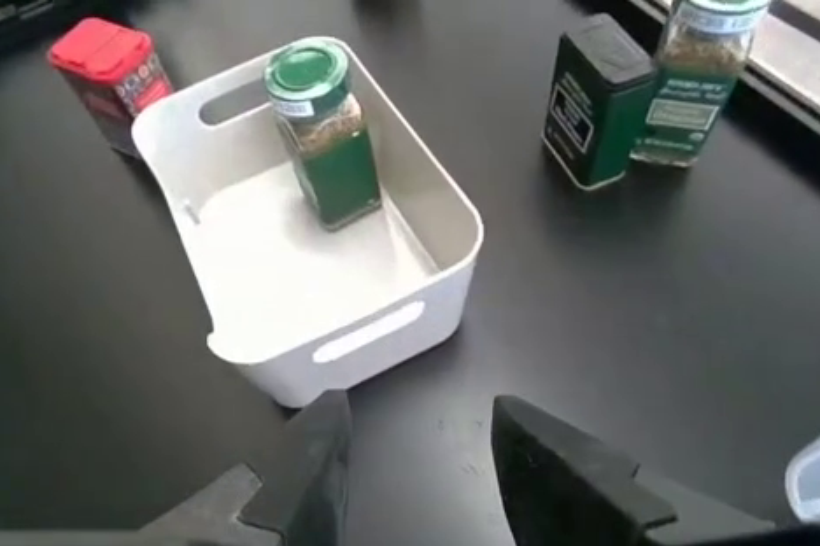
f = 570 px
Left/right direction to push the white tray at (335,303) to the green tin at (603,77): right.
Horizontal move in the image needed to bring the green tin at (603,77) to the green-lidded jar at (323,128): left.
The vertical direction in the picture that takes the white tray at (335,303) to the green-lidded jar is up.
Vertical direction in the photo, the white tray at (335,303) to the green tin at (603,77): up.
